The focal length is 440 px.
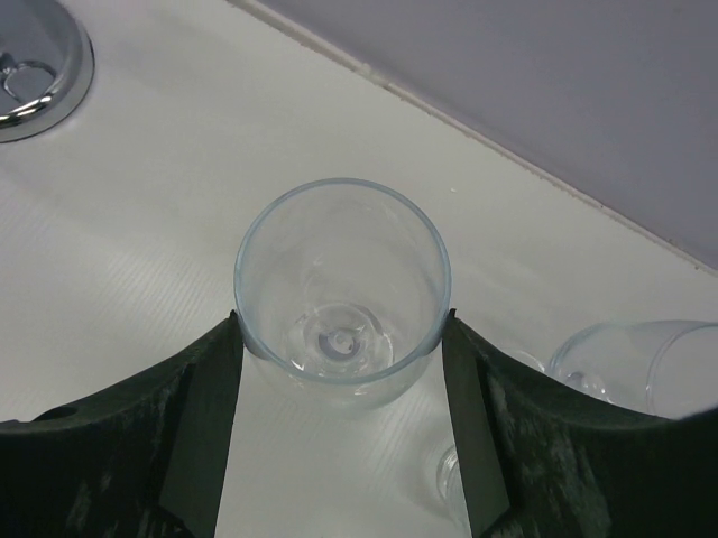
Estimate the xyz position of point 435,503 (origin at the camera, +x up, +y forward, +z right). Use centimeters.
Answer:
(-17.2, 32.3, 5.4)

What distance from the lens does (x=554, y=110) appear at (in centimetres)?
34.1

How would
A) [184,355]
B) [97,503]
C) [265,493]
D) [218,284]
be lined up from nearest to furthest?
[97,503] → [184,355] → [265,493] → [218,284]

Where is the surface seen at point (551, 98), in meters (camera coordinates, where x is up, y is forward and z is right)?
(0.132, 0.333, 0.144)

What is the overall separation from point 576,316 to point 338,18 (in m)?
0.330

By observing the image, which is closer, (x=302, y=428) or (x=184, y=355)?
(x=184, y=355)

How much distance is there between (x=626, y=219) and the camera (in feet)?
1.294

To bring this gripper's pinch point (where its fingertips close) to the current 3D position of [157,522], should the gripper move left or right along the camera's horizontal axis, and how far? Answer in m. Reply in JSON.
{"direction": "left", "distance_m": 0.032}

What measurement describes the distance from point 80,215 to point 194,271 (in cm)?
10.6

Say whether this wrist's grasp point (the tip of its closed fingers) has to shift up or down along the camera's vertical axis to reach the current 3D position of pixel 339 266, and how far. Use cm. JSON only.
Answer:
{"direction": "up", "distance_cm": 2.2}

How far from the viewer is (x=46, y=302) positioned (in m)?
0.337

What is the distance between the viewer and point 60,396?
1.054 feet

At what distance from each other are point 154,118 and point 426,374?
12.57 inches

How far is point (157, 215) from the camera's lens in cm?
36.1

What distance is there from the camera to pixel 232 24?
0.413m

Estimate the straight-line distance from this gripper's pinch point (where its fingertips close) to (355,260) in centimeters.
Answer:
4.5

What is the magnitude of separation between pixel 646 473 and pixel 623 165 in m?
0.369

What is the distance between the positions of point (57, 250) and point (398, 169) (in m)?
0.287

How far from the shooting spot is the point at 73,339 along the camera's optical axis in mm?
332

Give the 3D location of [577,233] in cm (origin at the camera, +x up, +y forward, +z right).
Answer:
(3.3, 38.6, 19.0)

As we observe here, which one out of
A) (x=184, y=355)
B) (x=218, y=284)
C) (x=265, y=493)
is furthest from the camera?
(x=218, y=284)

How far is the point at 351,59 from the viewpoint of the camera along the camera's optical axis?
0.412 meters

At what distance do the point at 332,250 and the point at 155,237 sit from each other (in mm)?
235

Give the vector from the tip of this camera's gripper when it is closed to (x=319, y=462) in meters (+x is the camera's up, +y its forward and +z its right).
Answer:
(-0.122, 0.175, -0.026)

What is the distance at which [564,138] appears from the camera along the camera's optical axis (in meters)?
0.360

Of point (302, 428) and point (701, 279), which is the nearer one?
point (302, 428)
